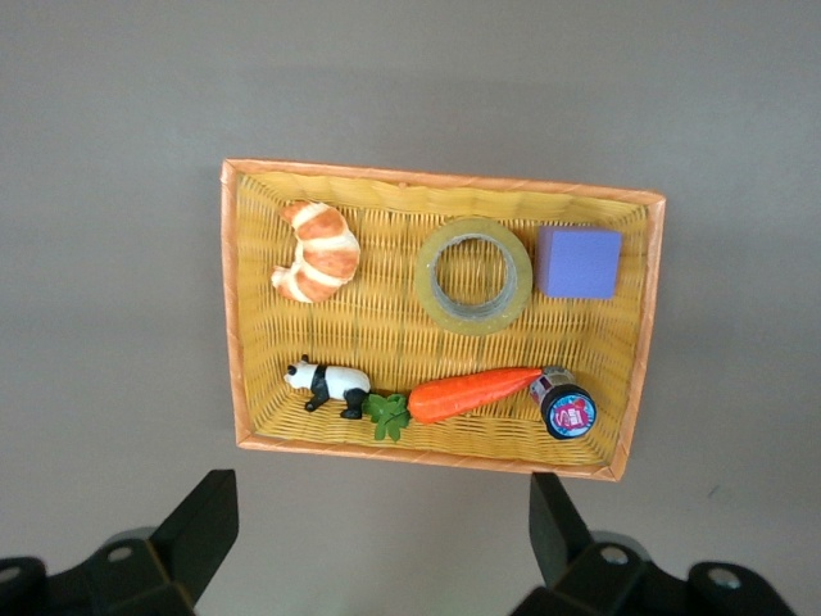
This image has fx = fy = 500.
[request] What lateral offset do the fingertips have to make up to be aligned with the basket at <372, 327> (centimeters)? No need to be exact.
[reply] left 4 cm
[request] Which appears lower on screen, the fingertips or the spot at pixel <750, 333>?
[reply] the fingertips
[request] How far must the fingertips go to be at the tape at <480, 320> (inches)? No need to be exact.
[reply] about 13 in
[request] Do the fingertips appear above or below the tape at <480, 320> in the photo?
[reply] below
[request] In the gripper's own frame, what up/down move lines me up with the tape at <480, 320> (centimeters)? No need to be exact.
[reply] up 3 cm
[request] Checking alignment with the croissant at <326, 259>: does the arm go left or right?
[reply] left
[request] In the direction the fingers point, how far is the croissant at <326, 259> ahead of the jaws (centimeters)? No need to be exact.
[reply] about 31 cm
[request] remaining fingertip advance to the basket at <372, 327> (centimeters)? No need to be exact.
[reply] about 37 cm
